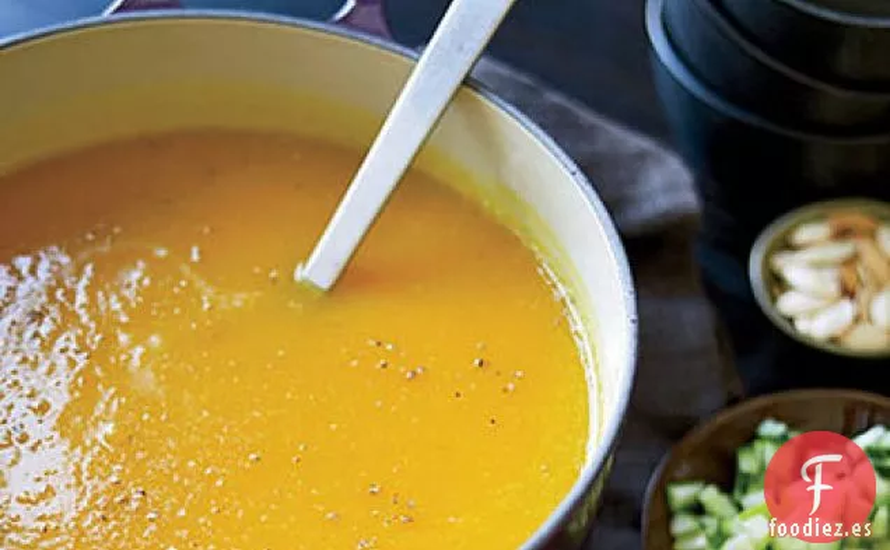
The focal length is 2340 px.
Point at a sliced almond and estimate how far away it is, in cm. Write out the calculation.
Position in the image: (813, 280)
Edges: (781, 272), (840, 287)
Size in pixels = √((840 − 781)² + (287 − 272)²) = 61 px
Real size ≈ 2.1 cm
Depth = focal length × real size / size in pixels = 2340 × 2.1 / 61 = 80.6 cm
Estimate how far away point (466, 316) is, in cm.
77.0
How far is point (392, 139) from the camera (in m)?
0.76
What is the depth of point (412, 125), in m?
0.76
